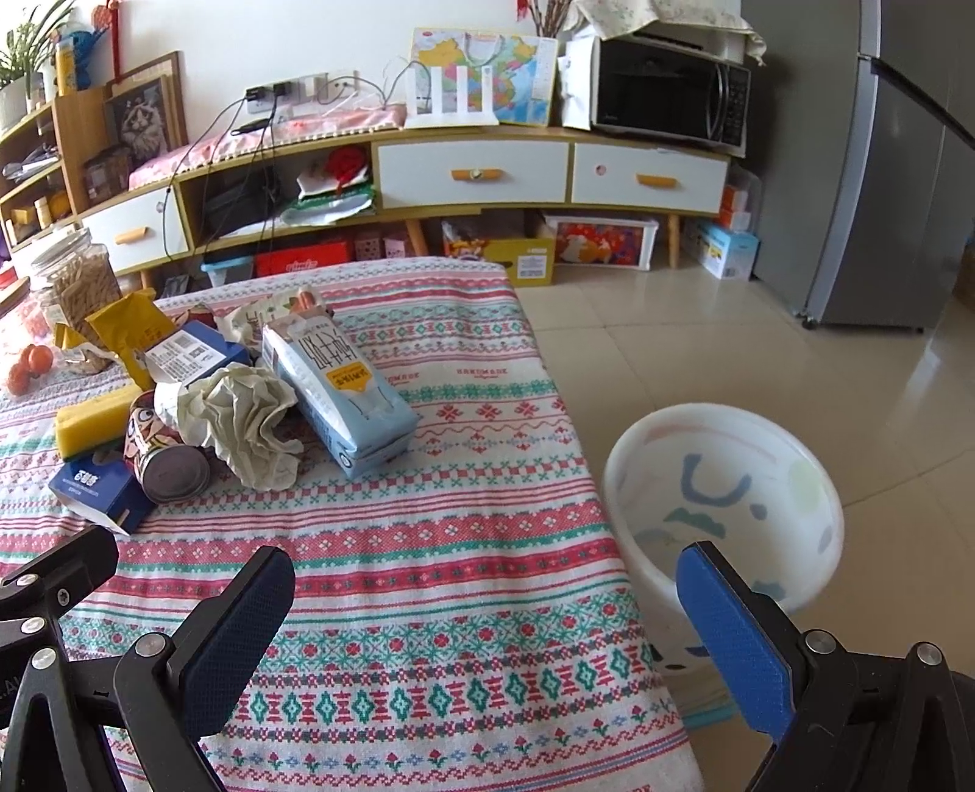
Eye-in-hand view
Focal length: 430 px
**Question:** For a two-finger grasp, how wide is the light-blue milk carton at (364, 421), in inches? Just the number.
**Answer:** 2.2

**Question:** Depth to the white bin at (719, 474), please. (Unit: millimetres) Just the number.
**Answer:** 354

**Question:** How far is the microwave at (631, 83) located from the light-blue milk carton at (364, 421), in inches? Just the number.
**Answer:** 43.6

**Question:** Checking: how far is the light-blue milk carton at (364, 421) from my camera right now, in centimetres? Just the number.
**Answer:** 24.2

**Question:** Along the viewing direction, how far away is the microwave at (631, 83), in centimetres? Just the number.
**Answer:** 82.1

